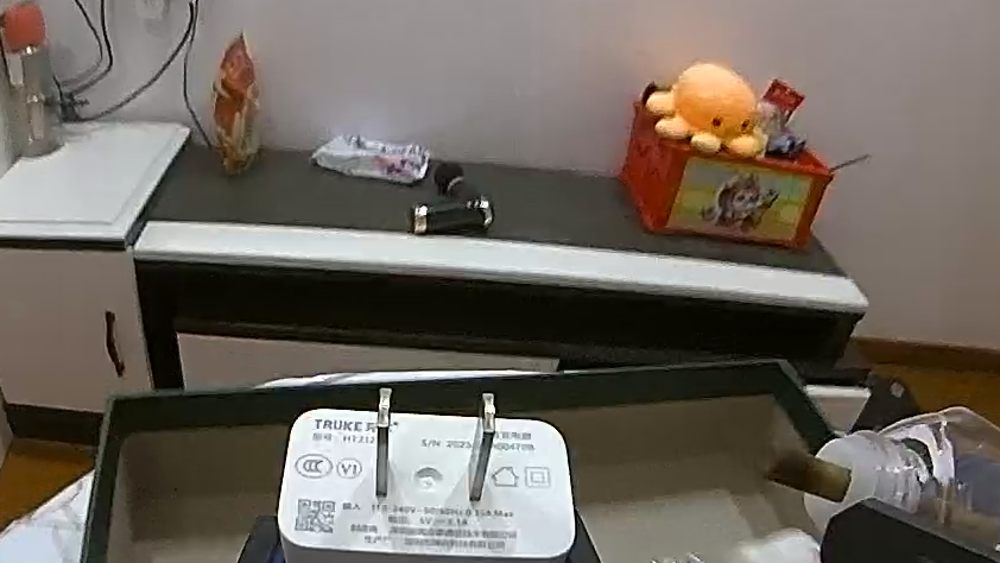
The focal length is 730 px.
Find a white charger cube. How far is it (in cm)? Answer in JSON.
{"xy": [423, 531], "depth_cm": 9.1}
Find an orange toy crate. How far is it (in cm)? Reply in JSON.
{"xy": [679, 188], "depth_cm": 112.0}
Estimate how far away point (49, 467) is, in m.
1.17
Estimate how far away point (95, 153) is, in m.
1.14
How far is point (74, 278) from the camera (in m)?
1.00
